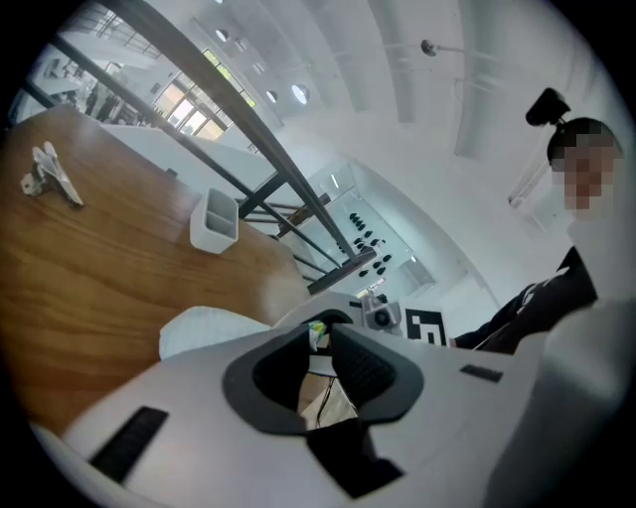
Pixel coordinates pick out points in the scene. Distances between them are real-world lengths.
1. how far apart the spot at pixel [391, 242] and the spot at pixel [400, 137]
2.53 meters.
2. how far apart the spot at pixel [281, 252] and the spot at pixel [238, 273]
0.33 meters.
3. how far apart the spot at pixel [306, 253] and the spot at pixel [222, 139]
5.94 meters.
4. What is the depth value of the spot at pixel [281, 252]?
0.68 meters.
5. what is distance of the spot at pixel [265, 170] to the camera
1.97 meters.
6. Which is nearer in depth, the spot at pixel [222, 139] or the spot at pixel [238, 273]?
The spot at pixel [238, 273].
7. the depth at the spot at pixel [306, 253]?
4.25 meters.
